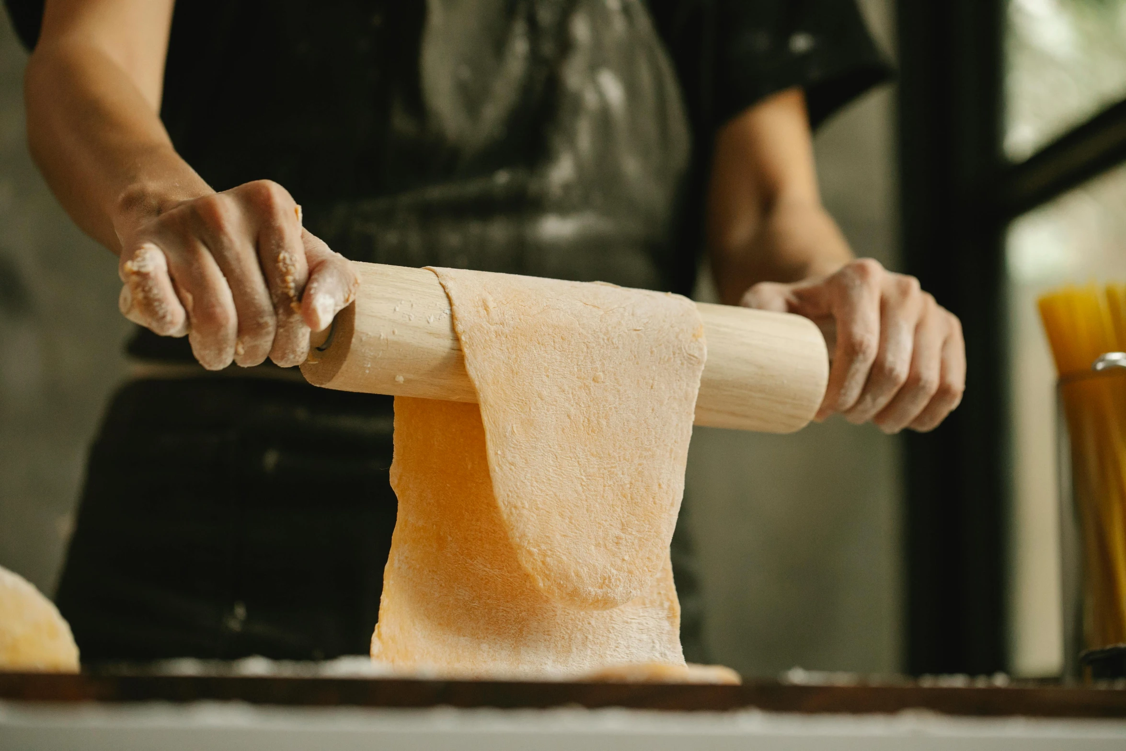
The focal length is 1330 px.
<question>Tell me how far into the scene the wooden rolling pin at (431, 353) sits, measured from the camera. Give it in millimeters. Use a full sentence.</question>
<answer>From the viewpoint of this photo, the wooden rolling pin at (431, 353) is 599 mm away.</answer>
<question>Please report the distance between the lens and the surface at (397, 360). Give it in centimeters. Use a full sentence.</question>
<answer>Seen from the camera, the surface at (397, 360) lies at a depth of 59.5 cm.</answer>
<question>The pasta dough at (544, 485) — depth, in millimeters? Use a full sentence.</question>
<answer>Seen from the camera, the pasta dough at (544, 485) lies at a depth of 612 mm.</answer>
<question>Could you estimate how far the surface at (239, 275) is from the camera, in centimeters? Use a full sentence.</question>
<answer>The camera is separated from the surface at (239, 275) by 54.9 cm.</answer>
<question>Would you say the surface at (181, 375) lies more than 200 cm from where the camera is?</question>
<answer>No</answer>
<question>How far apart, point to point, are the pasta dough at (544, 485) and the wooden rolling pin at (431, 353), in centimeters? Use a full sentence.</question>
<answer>The actual distance between the pasta dough at (544, 485) and the wooden rolling pin at (431, 353) is close to 8.0 cm.</answer>
